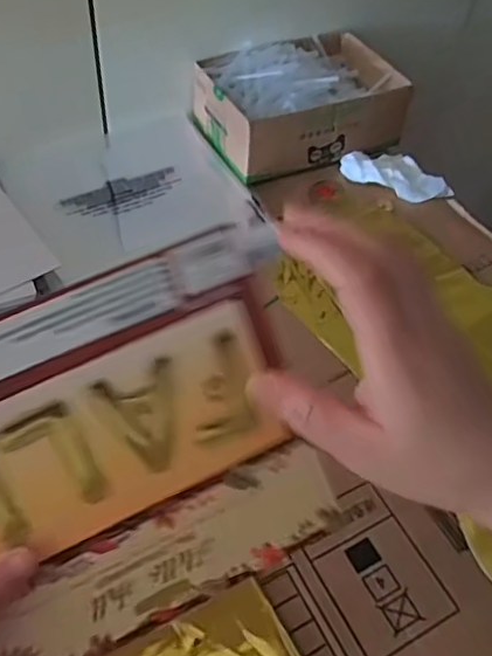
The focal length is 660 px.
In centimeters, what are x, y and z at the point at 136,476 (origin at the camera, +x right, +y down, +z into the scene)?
(-5.1, 6.7, 30.8)

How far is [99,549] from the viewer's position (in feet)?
1.001

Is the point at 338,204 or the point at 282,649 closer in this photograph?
the point at 282,649

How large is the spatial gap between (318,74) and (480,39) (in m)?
0.696

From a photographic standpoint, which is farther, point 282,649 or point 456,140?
point 456,140

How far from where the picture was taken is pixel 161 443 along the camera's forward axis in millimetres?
310

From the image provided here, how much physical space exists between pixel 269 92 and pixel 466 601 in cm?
44.5

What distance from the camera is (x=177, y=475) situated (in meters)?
0.315

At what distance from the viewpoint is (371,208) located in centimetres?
62.0

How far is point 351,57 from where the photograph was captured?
0.685 metres

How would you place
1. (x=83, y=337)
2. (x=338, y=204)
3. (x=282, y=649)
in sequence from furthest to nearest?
1. (x=338, y=204)
2. (x=282, y=649)
3. (x=83, y=337)

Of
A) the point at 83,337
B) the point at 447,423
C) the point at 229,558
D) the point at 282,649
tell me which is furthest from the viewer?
the point at 282,649

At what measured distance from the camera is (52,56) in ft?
2.248

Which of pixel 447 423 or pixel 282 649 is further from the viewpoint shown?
pixel 282 649

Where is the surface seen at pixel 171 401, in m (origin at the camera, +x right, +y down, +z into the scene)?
(-0.035, 0.033, 0.311)

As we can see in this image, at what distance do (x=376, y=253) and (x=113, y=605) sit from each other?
0.652 ft

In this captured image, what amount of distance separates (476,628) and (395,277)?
262mm

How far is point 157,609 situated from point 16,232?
0.349m

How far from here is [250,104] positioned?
619mm

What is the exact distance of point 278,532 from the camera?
1.106 ft

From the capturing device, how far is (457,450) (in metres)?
0.259

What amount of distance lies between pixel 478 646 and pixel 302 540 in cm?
15.0

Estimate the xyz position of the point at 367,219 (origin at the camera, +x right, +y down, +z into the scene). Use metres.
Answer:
(0.111, -0.102, 0.611)
